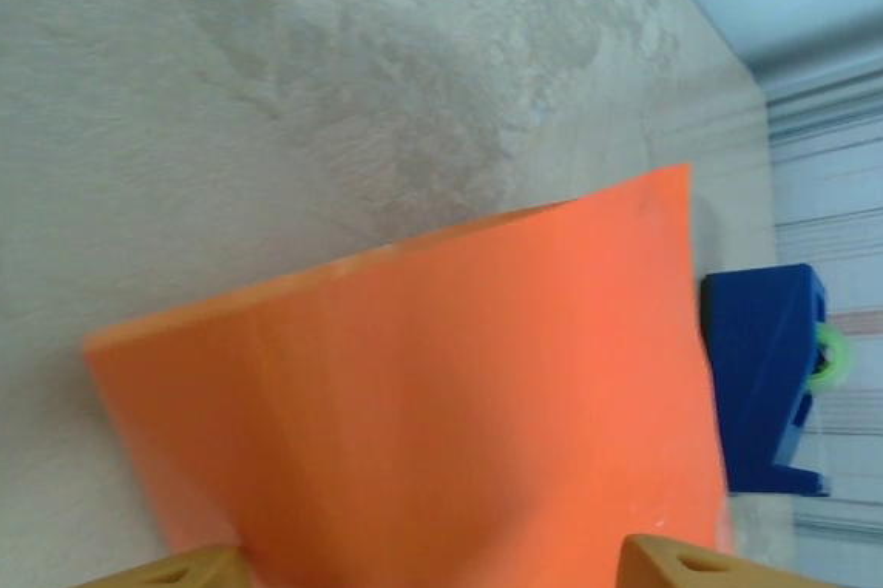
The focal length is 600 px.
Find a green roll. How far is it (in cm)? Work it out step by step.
Position in the image: (835, 363)
Edges: (827, 389), (837, 329)
Apparent size = √((837 − 827)² + (389 − 329)²) = 61 px
Physical size ≈ 4.0 cm
Distance from the camera = focal length × physical size / apparent size = 600 × 4.0 / 61 = 39.3 cm
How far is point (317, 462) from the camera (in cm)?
8.0
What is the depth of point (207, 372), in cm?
7.9
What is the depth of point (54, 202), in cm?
11.7
